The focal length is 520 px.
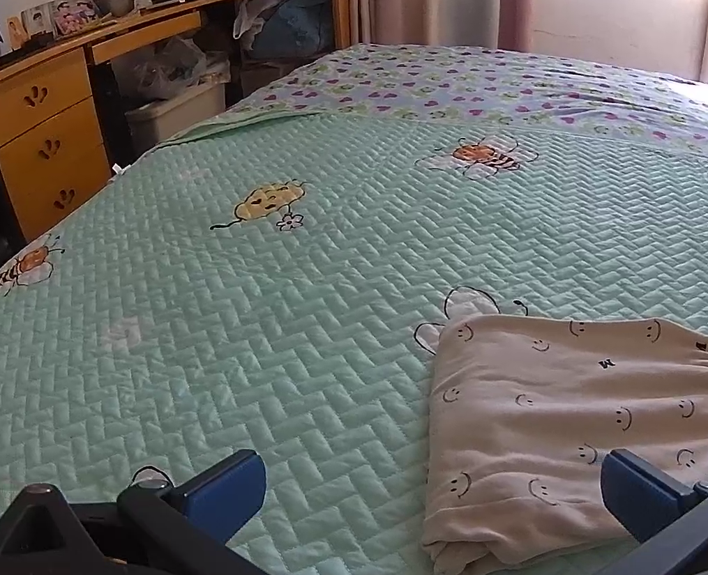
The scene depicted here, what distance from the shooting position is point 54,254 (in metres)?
0.580

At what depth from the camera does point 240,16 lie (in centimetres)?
198.0

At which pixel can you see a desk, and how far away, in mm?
[38, 106], 1140 mm

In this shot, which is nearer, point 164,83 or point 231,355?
point 231,355

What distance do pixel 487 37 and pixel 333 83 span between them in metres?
1.242

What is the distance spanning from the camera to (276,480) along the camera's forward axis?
12.28 inches

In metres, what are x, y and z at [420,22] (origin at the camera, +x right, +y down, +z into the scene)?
(0.243, -1.132, 2.015)

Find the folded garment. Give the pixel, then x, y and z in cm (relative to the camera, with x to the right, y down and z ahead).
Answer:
(593,442), at (14.0, 9.1, 27.6)

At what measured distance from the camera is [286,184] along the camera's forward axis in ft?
2.173

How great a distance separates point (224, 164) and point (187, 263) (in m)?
0.260

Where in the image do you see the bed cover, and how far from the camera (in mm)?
[303, 295], 470 mm

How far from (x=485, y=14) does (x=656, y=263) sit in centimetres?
190.4

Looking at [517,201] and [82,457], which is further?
[517,201]

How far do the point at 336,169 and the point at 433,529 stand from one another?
1.750 ft

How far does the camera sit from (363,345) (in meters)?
0.409

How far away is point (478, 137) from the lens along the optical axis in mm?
777

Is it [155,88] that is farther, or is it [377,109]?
[155,88]

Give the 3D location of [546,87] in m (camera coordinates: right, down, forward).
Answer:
(0.413, -0.457, 1.055)

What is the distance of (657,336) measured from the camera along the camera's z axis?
0.338 m

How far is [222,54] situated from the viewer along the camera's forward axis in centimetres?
206.0
